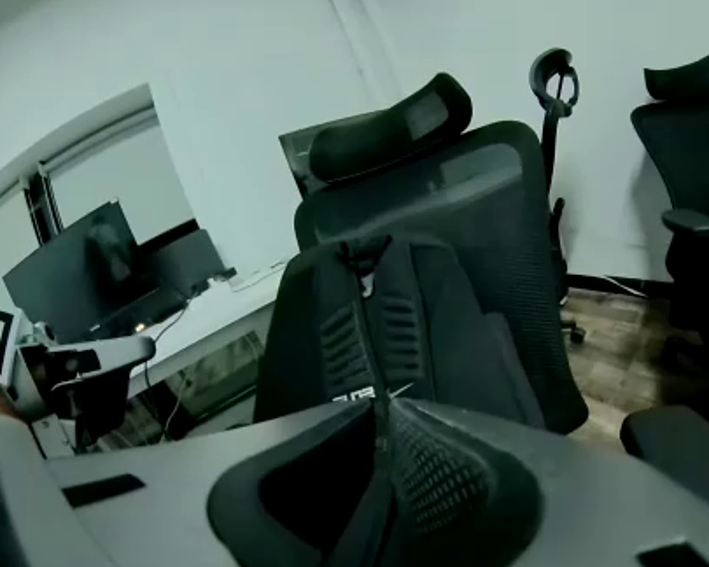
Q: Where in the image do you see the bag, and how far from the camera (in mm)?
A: (x=387, y=324), 366 mm
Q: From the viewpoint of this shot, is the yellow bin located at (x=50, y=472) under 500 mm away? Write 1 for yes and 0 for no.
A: yellow bin not found
